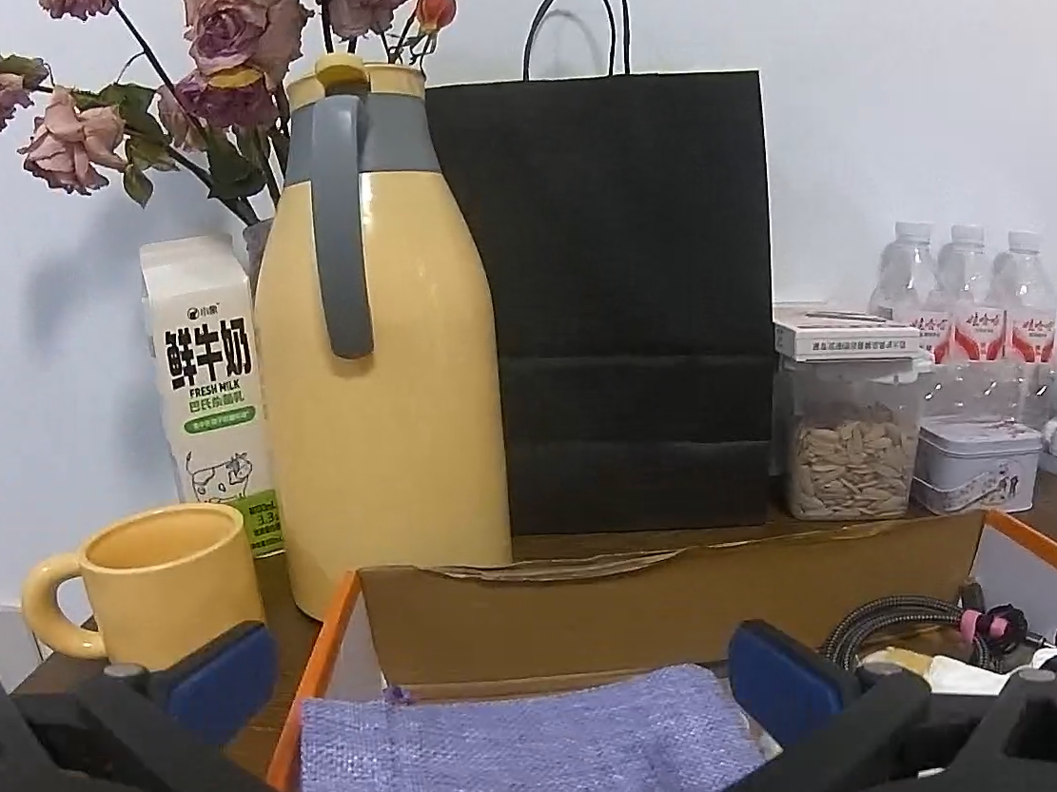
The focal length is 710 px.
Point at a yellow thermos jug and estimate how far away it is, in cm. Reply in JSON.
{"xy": [385, 350], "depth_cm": 34.6}
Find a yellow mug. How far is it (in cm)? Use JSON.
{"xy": [157, 588], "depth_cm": 30.6}
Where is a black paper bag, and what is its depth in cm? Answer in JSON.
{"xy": [623, 293], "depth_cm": 47.3}
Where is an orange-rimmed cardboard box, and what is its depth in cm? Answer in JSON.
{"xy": [319, 654], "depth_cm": 23.8}
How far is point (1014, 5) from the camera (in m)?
0.455
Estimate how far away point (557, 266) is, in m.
0.476
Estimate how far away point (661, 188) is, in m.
0.449
